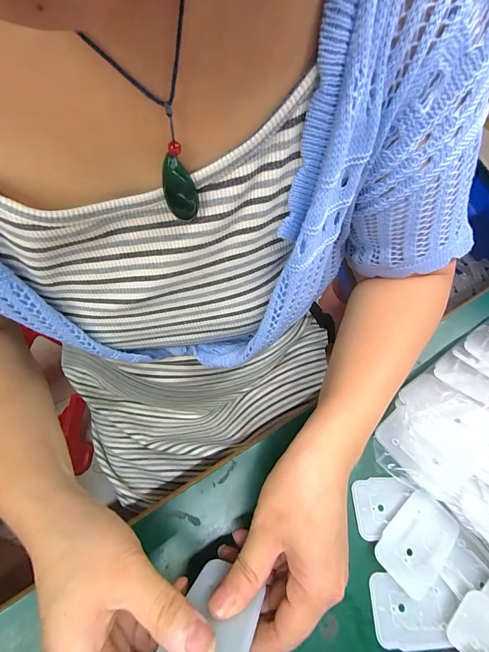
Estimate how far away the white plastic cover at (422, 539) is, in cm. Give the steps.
Opposite edges: (444, 508), (392, 578)
Actual size ~ 6.9 cm
Size in the image = sqrt((444 - 392)**2 + (578 - 508)**2) = 87 px
Focal length ~ 300 px
Depth = focal length * actual size / size in the image = 300 * 6.9 / 87 = 23.8 cm
